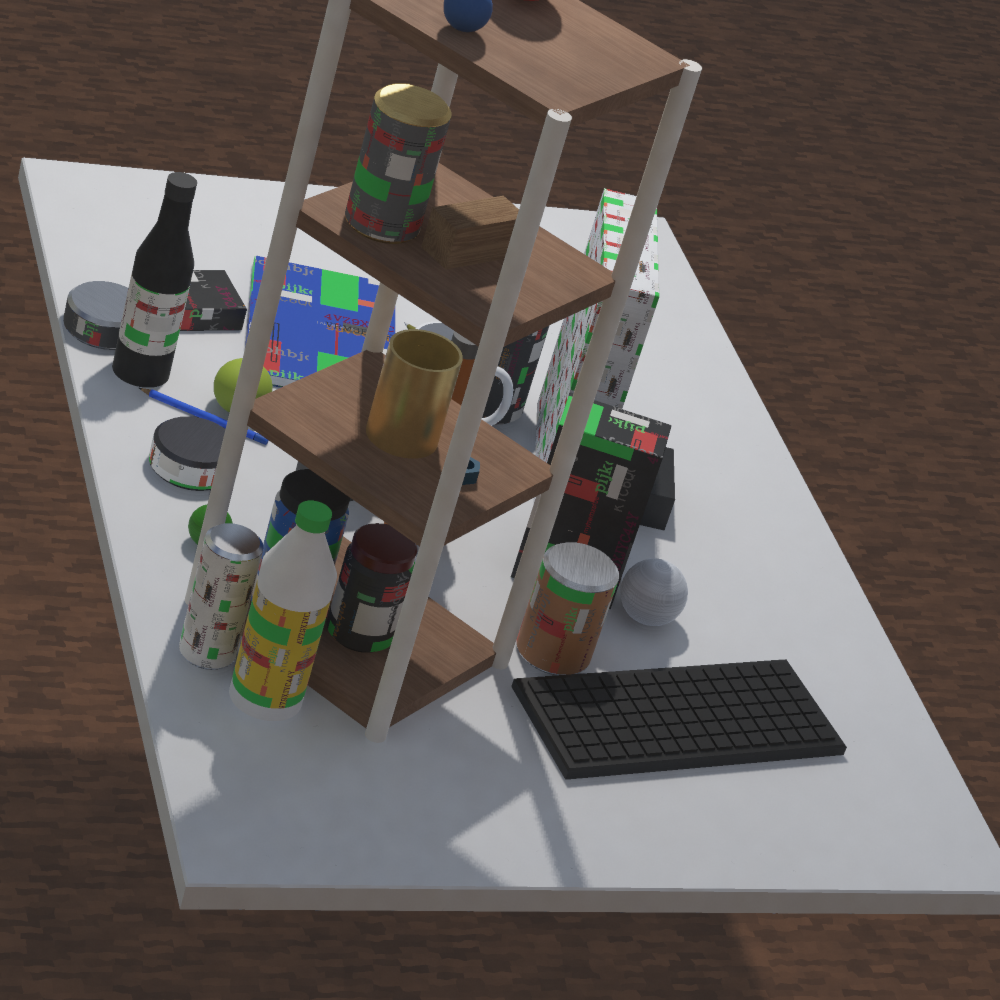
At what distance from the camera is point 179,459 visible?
286.7 centimetres

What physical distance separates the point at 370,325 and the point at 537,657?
352mm

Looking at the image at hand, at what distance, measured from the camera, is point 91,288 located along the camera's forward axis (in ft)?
10.081

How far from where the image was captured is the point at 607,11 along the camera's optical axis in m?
6.251

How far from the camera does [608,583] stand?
274.4cm

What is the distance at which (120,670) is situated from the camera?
4085 mm

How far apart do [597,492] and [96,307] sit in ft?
1.930

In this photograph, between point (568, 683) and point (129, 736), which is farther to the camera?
point (129, 736)

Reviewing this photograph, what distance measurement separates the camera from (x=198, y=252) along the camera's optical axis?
10.673ft

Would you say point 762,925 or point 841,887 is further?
point 762,925

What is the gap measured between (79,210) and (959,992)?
5.377 ft

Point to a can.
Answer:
[95,313]

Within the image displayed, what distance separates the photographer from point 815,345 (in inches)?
209.21

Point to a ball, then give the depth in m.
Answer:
[654,592], 2.852 m

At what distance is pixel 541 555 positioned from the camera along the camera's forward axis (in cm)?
270.5

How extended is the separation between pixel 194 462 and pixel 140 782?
1.135m

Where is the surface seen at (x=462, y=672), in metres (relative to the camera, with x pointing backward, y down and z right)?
(-2.733, 0.161, -0.035)

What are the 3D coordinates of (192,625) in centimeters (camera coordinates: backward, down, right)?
(-264.7, 11.3, -27.7)

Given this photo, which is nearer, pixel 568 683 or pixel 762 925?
pixel 568 683
